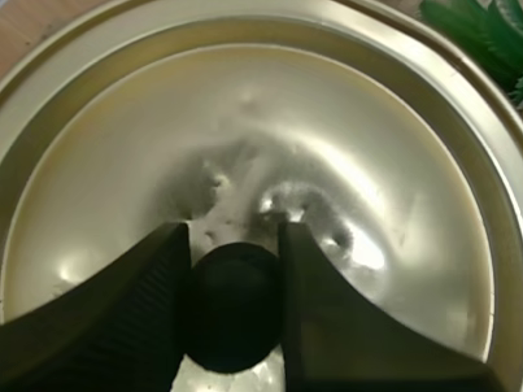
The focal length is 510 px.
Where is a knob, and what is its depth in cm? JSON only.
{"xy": [232, 312], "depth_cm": 11.5}
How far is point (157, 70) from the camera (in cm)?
14.8
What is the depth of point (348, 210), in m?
0.145
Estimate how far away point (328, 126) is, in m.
0.146
